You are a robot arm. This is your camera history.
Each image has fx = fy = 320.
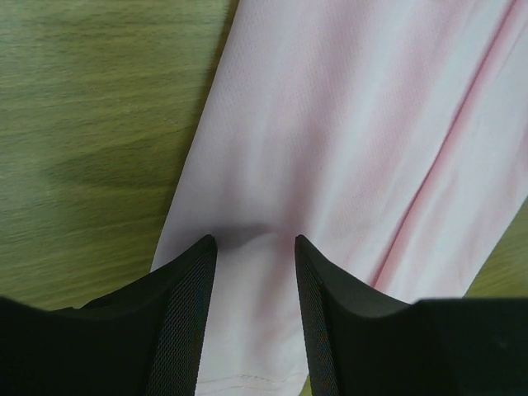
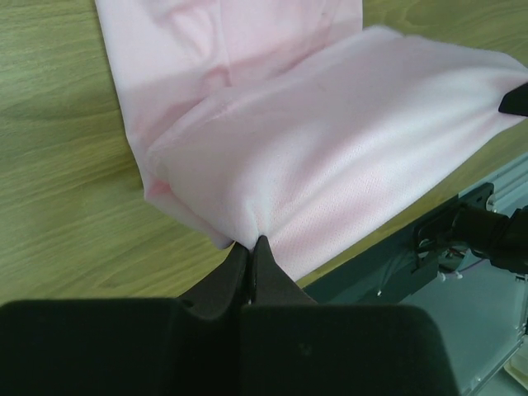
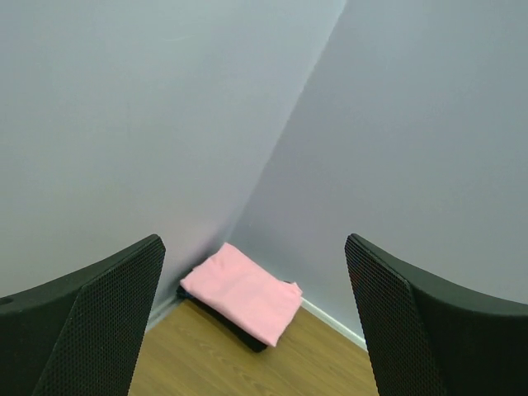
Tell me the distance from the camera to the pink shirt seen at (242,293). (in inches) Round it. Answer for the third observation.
30 in.
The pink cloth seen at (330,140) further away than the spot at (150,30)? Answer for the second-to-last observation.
No.
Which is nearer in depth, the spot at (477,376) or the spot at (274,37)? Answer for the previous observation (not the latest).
The spot at (274,37).
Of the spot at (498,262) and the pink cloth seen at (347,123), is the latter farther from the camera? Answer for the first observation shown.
No.
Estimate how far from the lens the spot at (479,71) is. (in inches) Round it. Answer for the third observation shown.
27 in.
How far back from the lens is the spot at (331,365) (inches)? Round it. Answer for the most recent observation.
30 in.
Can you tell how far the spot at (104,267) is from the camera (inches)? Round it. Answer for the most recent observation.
4 in.
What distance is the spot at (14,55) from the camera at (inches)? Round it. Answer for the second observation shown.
8 in.
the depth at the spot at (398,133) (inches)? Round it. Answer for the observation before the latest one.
7 in.
